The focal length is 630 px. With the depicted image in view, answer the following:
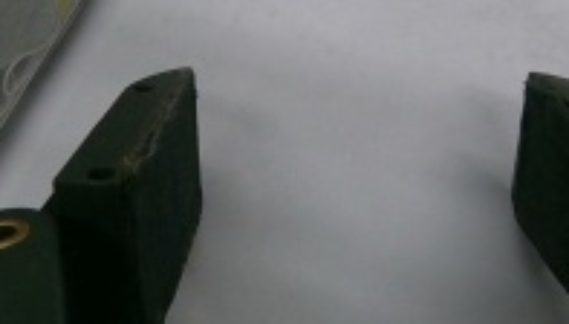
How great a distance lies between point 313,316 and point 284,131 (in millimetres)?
33

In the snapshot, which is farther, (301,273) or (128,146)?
(301,273)

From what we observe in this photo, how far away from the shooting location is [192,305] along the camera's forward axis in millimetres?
104

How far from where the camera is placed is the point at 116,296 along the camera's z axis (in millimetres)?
70

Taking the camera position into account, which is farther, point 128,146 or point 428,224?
point 428,224

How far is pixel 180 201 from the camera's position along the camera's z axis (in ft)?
0.28

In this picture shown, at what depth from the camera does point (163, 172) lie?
0.08 m

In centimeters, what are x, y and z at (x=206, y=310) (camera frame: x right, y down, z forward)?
(-1.2, 2.3, 10.4)

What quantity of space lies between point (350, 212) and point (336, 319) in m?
0.02

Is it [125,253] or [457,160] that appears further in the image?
[457,160]

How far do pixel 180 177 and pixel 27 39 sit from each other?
0.153 ft

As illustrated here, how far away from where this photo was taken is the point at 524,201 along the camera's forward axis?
0.331 ft

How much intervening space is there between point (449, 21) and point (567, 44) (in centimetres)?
2.4

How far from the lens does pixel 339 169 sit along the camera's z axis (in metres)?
0.11

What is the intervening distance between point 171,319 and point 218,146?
0.101 ft

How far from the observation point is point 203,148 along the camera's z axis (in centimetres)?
11.5

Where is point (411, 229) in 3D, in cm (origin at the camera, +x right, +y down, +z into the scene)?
(2.2, 1.1, 10.9)

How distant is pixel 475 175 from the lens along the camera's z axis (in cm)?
11.2

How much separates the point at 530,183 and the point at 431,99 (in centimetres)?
3.3

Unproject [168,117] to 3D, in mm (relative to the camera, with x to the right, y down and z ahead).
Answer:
(-15, -6, 80)

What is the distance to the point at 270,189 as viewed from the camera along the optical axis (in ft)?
0.37
